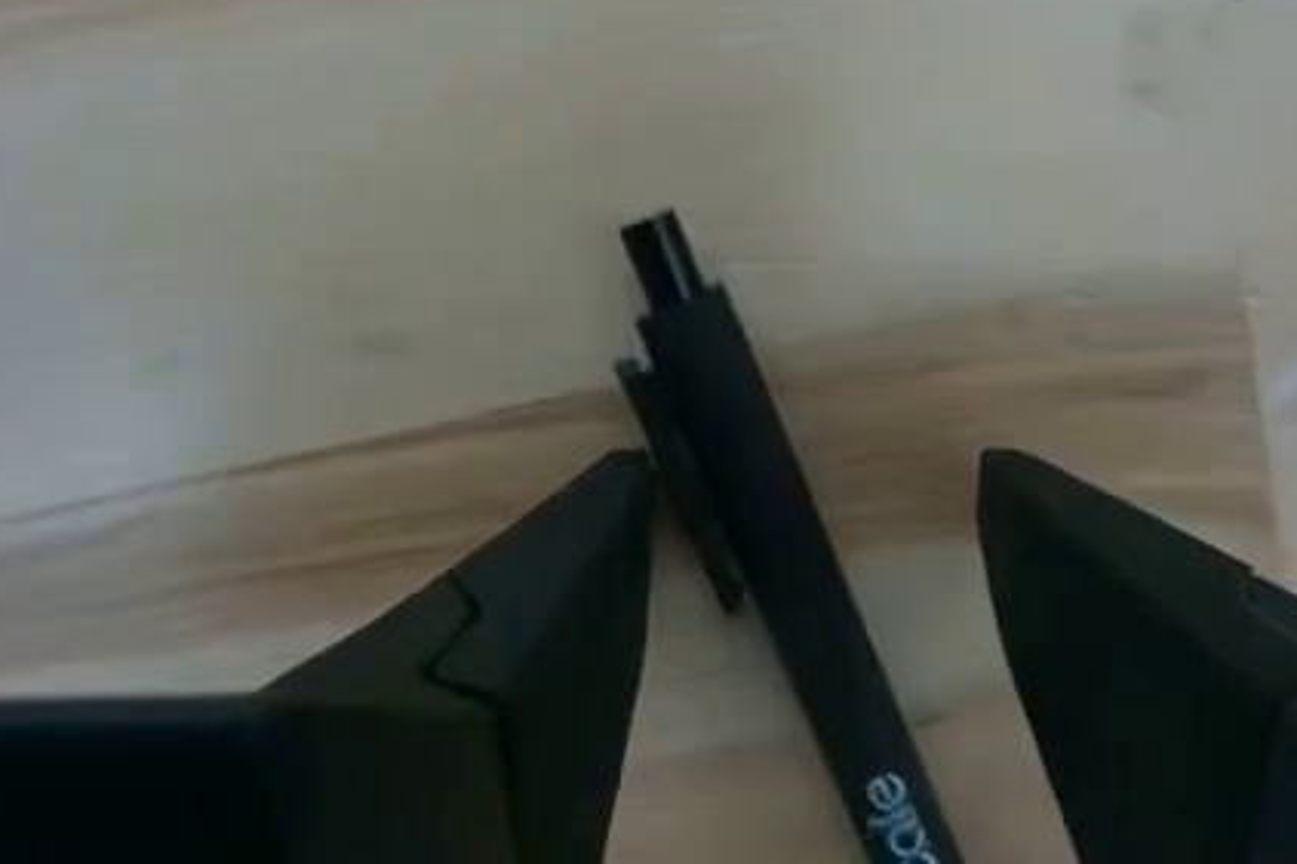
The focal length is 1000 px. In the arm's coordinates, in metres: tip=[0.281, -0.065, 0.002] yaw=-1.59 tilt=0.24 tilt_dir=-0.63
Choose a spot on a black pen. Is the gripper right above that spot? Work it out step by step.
Black pen: at (748, 496)
Where the gripper would land: (813, 482)
Gap right in the image: about -0.008 m
Gap up in the image: about -0.001 m
Image right, in the arm's axes = (cos(yaw), sin(yaw)) = (cos(-1.59), sin(-1.59)) = (-0.019, -1.000)
Image up, in the arm's axes = (-sin(yaw), cos(yaw)) = (1.000, -0.019)
Move = gap right * image right + gap up * image up = -0.008 * (-0.019, -1.000) + (-0.001) * (1.000, -0.019) = (-0.001, 0.008) m
Goal = tip + move = (0.281, -0.065) + (-0.001, 0.008) = (0.280, -0.057) m
Length of the move = sqrt((-0.001)^2 + 0.008^2) = 0.008 m
Lined up (within 0.02 m)? 0.008 < 0.02, so yes
